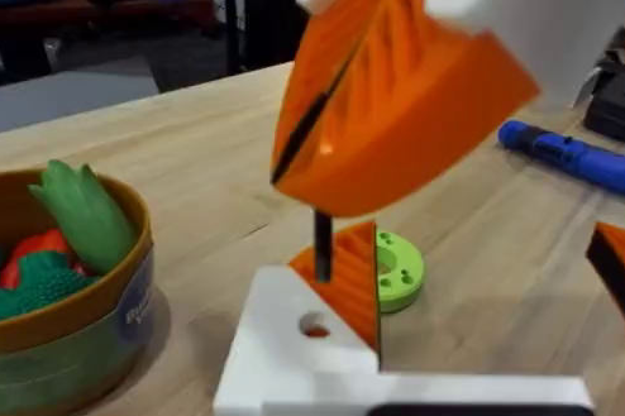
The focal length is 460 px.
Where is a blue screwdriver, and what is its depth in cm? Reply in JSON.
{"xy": [583, 157], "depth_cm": 56.2}
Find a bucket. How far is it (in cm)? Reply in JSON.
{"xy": [63, 358], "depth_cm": 23.2}
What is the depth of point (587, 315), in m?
0.392
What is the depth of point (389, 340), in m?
0.344
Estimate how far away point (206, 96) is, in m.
0.644
